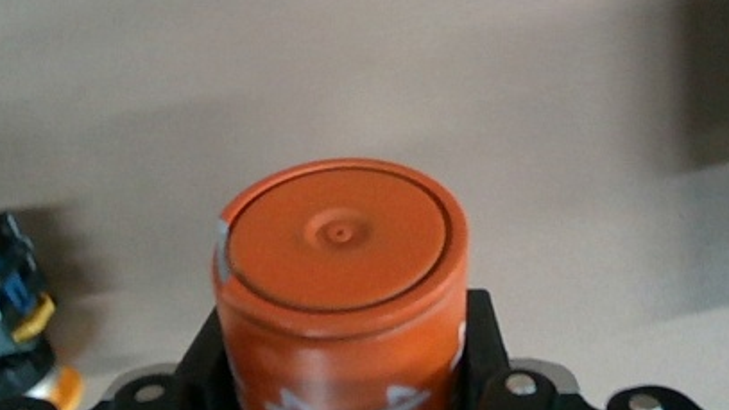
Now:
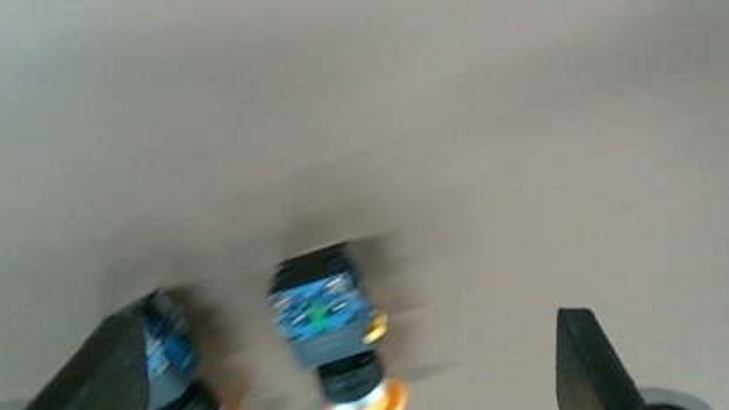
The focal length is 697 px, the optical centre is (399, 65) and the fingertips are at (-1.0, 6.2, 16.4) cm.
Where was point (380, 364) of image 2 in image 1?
[52, 358]
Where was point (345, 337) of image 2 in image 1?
out of view
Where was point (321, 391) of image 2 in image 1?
out of view
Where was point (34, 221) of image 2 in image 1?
out of view
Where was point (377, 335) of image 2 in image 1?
[36, 329]
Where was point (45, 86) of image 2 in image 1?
out of view
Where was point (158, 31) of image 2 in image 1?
out of view
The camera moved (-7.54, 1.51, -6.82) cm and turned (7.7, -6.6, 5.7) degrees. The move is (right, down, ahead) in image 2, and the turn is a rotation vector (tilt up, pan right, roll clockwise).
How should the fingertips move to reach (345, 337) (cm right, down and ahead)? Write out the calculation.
Same point in image 1: out of view, so can't triangulate
Depth ≈ 29.0 cm
Right of the camera = (x − centre x) × depth ÷ focal length = (345 − 399) × 29.0 ÷ 697 = -2.2 cm
Down from the camera = (y − centre y) × depth ÷ focal length = (337 − 65) × 29.0 ÷ 697 = 11.3 cm
From the fingertips = (right, down, depth) − fingertips = (-2.2, 11.3, 29.0) − (-1.0, 6.2, 16.4) = (-1.2, 5.1, 12.6) cm
Would the fingertips close on that exact spot? no
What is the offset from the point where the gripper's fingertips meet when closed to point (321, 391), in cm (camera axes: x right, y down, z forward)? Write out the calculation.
Same point in image 1: out of view, so can't triangulate
Depth ≈ 30.0 cm
Right of the camera ≈ -3.4 cm
Down from the camera ≈ 14.2 cm
From the fingertips = (right, down, depth) − fingertips = (-3.4, 14.2, 30.0) − (-1.0, 6.2, 16.4) = (-2.4, 8.0, 13.6) cm
Would the fingertips close on that exact spot? no
